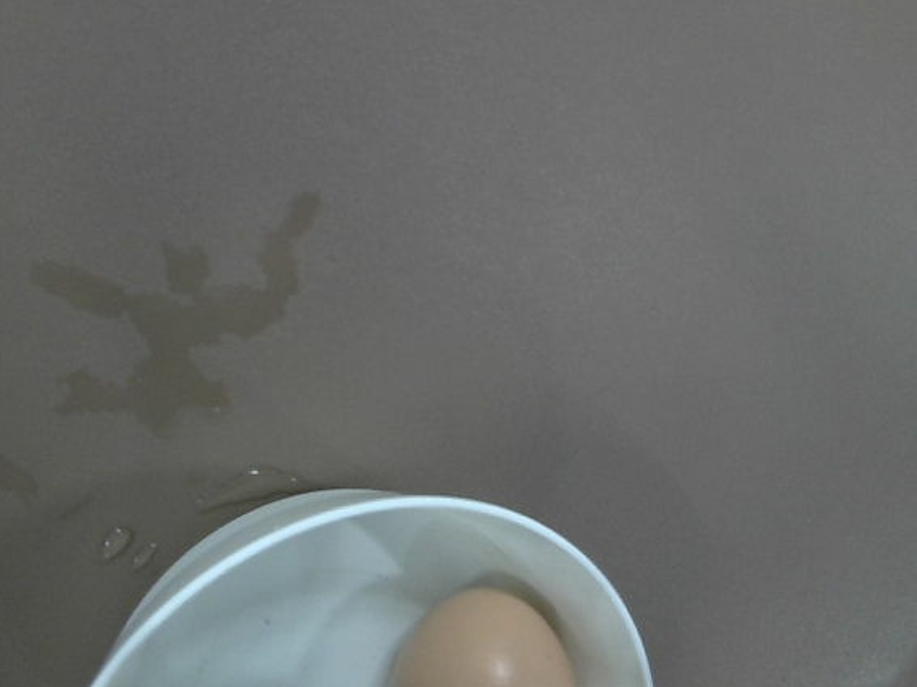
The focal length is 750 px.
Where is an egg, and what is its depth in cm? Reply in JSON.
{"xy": [482, 673], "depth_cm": 15.6}
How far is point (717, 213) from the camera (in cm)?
20.9
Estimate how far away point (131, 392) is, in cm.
15.7
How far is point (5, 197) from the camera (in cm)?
14.4
